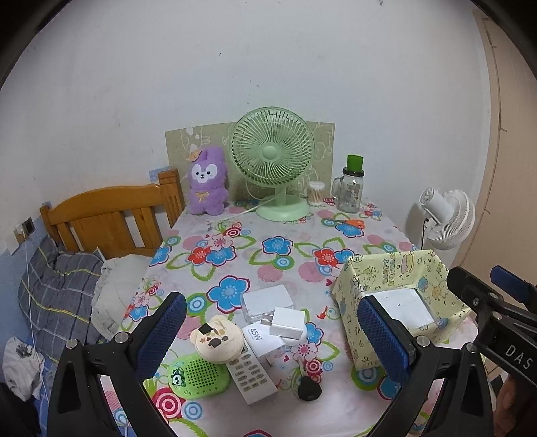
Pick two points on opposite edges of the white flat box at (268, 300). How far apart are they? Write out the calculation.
Physical size ≈ 8.2 cm
Edge pixels: (242, 310), (288, 293)
Apparent size = √((288 - 242)² + (310 - 293)²) = 49 px
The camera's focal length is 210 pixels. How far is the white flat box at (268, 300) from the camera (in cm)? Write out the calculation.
Distance = focal length · physical size / apparent size = 210 · 8.2 / 49 = 35.1 cm
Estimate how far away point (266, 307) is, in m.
0.321
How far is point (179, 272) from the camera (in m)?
0.432
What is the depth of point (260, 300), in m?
0.334
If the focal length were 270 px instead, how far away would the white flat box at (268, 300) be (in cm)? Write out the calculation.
Distance = focal length · physical size / apparent size = 270 · 8.2 / 49 = 45.2 cm
